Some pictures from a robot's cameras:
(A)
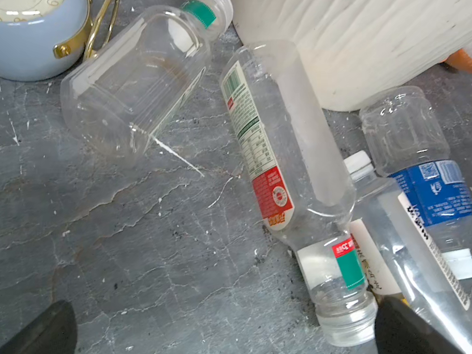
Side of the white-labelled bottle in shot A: left.
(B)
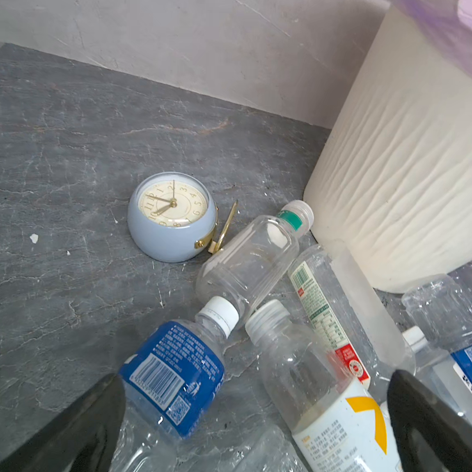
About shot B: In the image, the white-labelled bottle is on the right.
